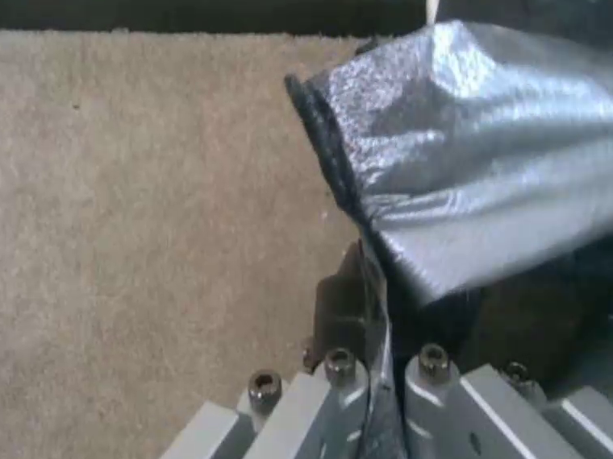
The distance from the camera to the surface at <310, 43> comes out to 54.3 cm.
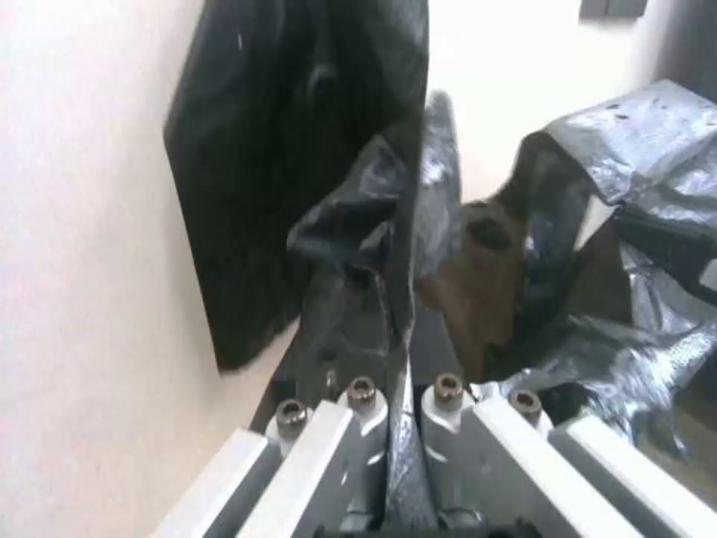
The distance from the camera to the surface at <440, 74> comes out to 44.6 cm.
